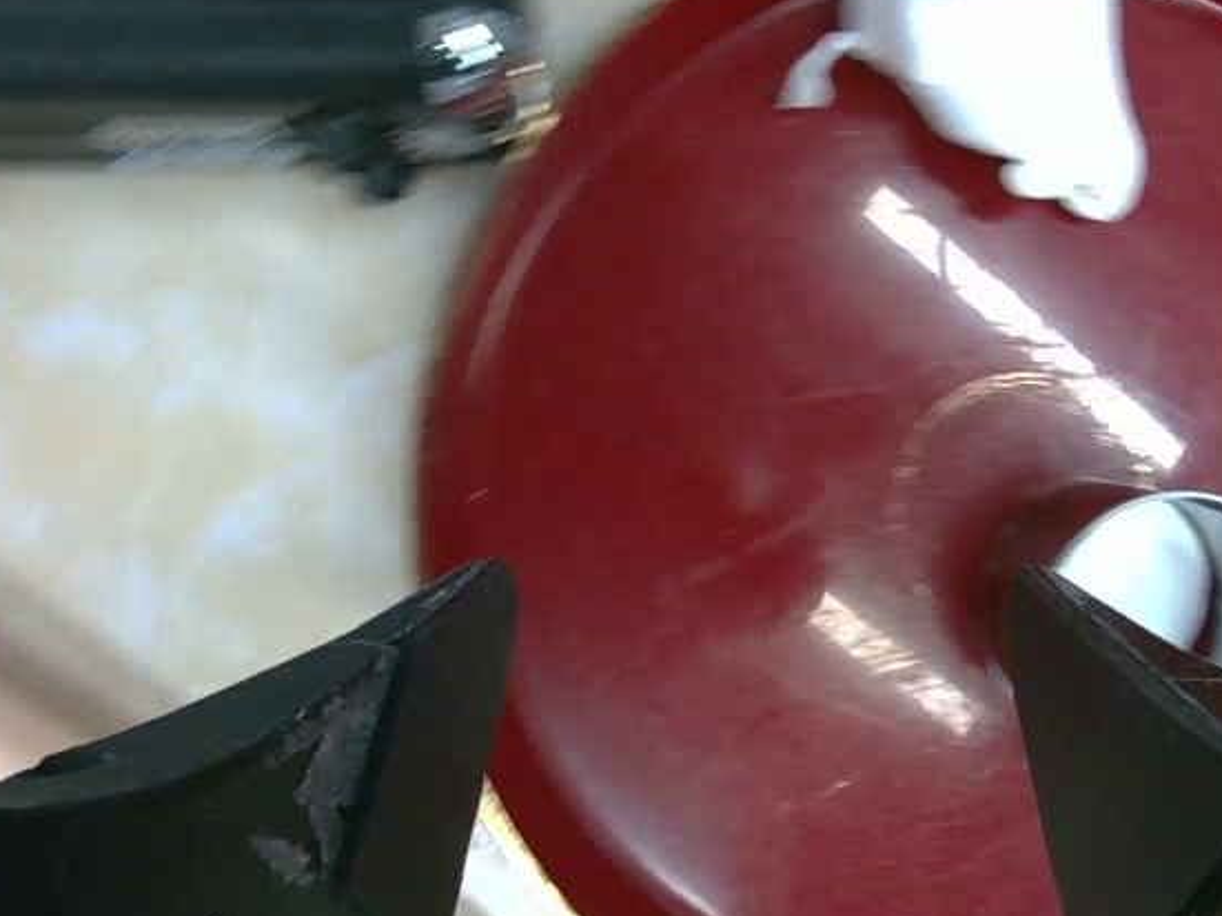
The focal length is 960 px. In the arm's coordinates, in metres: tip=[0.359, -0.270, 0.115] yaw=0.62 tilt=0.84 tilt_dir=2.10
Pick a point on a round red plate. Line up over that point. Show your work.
Round red plate: pixel (803, 355)
Spot straight below the gripper: (716, 533)
Offset right in the picture ≈ 0.022 m
Offset up in the picture ≈ 0.045 m
Picture right, in the arm's axes = (cos(yaw), sin(yaw)) = (cos(0.62), sin(0.62)) = (0.814, 0.581)
Picture up, in the arm's axes = (-sin(yaw), cos(yaw)) = (-0.581, 0.814)
Move = offset right × picture right + offset up × picture up = 0.022 × (0.814, 0.581) + 0.045 × (-0.581, 0.814) = (-0.008, 0.049) m
Target = tip + move = (0.359, -0.270) + (-0.008, 0.049) = (0.351, -0.221) m
Length of the move = √((-0.008)² + 0.049²) = 0.050 m
Lined up to begin with (within 0.02 m)? 0.050 ≥ 0.02, so no
